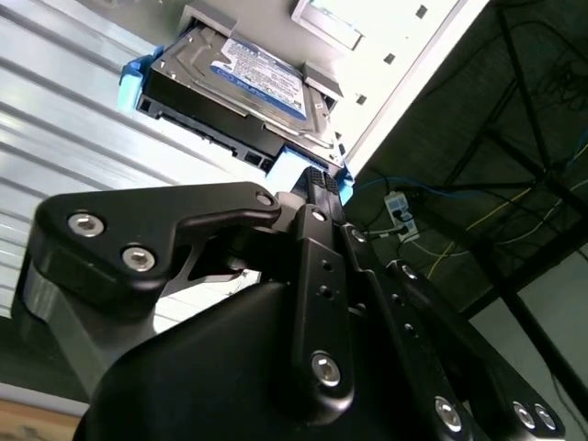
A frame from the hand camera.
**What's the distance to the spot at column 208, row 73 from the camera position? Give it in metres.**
approx. 0.180 m

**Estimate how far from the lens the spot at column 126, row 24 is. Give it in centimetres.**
approx. 27.9 cm

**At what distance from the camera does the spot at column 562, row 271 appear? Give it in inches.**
approx. 53.6 in

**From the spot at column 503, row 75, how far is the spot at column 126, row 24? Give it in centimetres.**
approx. 117.0 cm

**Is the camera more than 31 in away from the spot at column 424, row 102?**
yes

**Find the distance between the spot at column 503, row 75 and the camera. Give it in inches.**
approx. 43.5 in

